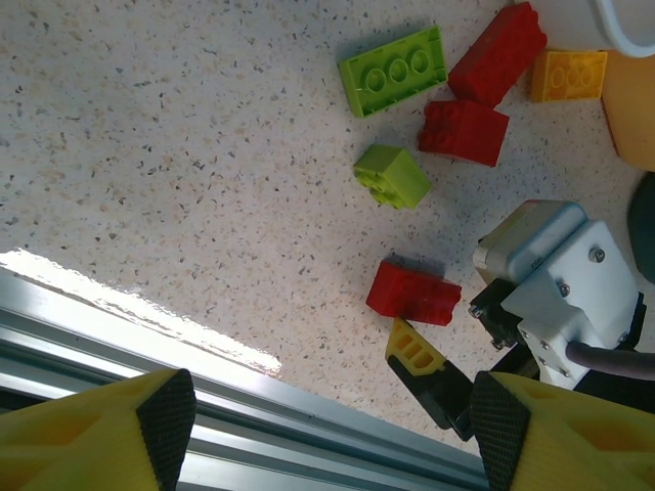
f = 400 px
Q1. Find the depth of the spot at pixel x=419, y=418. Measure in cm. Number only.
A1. 33.5

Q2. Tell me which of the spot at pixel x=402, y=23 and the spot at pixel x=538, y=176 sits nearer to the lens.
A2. spot at pixel x=402, y=23

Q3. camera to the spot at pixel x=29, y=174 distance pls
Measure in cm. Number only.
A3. 16.8

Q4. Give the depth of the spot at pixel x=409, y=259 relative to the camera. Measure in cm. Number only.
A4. 28.0

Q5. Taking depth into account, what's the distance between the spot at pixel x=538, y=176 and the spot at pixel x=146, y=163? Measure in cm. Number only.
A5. 28.8

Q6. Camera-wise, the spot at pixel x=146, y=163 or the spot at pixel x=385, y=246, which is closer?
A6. spot at pixel x=146, y=163

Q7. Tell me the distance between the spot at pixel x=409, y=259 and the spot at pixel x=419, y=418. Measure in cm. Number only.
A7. 14.9

